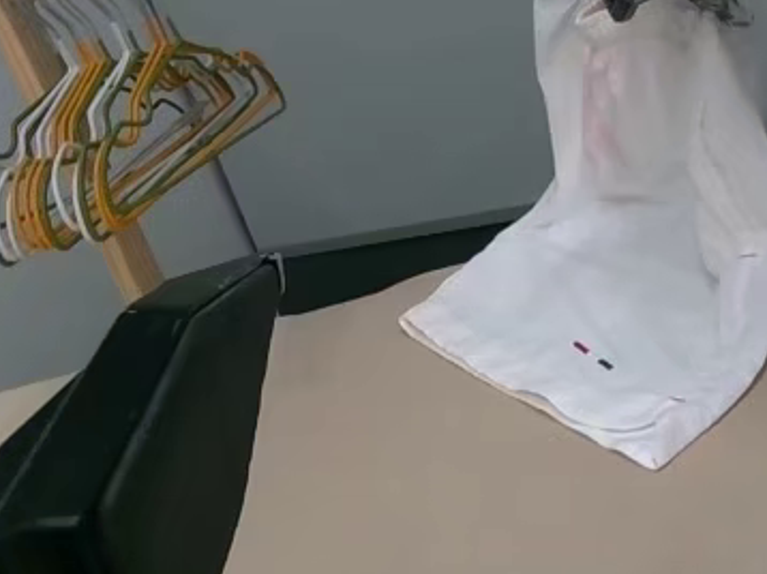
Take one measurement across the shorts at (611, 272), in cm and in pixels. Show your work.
True size ~ 25.5 cm
Opposite edges: (553, 416), (717, 11)
Apparent size = sqrt((717 - 553)**2 + (416 - 11)**2) = 437 px
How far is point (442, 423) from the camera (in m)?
0.48
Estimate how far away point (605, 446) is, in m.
0.41
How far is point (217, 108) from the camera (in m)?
0.67
